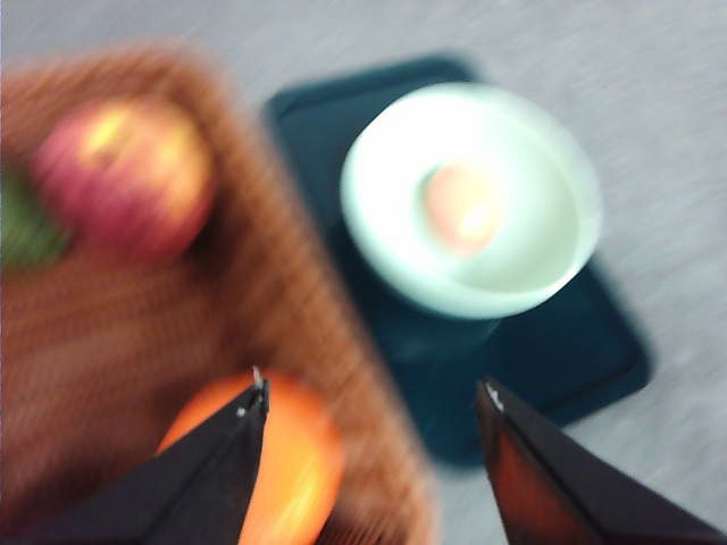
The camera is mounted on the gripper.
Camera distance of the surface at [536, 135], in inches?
about 13 in

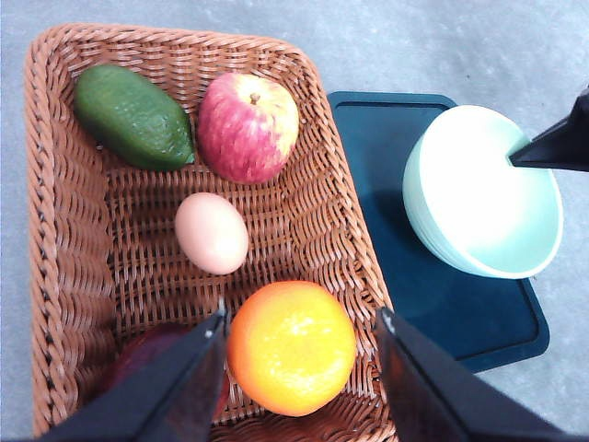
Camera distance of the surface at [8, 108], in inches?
about 12 in

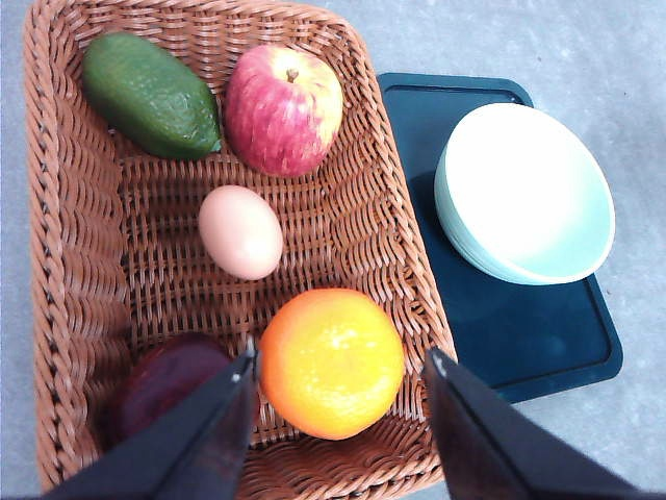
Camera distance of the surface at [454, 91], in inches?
about 17 in

